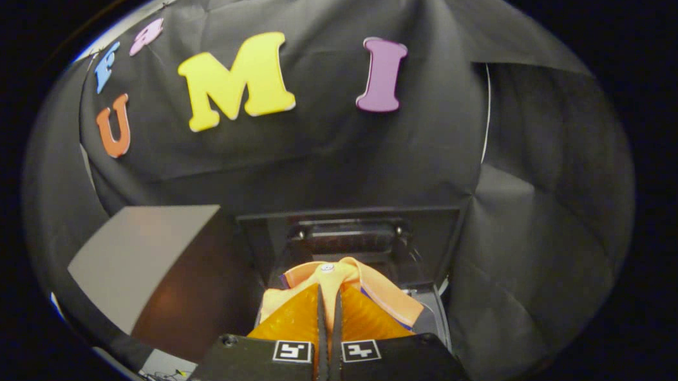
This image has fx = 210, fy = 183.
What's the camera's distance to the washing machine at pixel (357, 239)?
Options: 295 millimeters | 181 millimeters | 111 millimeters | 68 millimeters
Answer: 295 millimeters
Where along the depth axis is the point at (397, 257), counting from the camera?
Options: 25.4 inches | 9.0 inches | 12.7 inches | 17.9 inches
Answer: 12.7 inches
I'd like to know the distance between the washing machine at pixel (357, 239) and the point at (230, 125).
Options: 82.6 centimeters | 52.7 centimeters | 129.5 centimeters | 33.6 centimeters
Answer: 52.7 centimeters
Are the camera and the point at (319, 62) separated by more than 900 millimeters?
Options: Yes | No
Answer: No
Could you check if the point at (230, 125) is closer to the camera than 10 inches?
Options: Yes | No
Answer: No
